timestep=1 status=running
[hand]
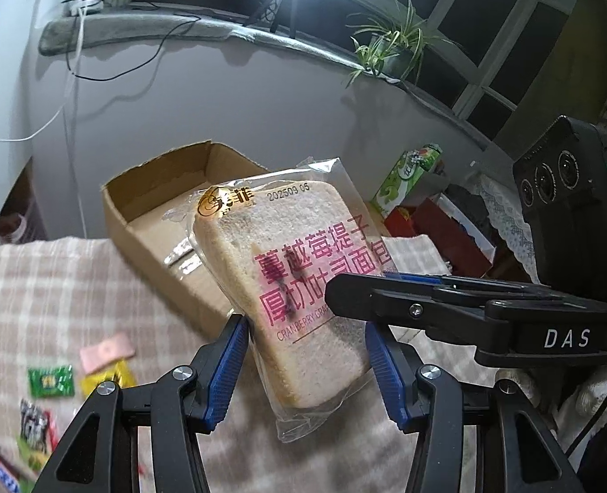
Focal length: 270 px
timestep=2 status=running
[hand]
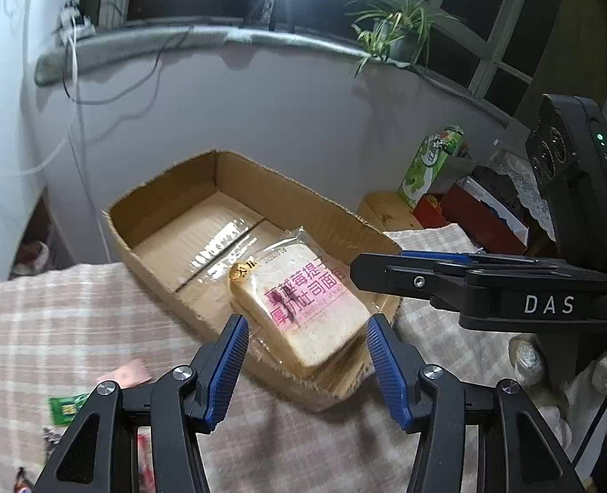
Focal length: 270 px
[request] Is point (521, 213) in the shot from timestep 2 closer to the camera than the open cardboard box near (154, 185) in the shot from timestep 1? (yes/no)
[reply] No.
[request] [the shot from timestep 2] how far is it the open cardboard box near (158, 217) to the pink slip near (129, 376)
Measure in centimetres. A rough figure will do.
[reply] 17
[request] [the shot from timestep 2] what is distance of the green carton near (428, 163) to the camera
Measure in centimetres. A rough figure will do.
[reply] 80
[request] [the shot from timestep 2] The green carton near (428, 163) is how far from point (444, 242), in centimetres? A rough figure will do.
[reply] 52
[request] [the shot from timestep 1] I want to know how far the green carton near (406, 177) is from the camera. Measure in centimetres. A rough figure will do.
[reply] 86
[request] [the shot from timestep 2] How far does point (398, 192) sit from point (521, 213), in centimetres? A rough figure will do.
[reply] 55
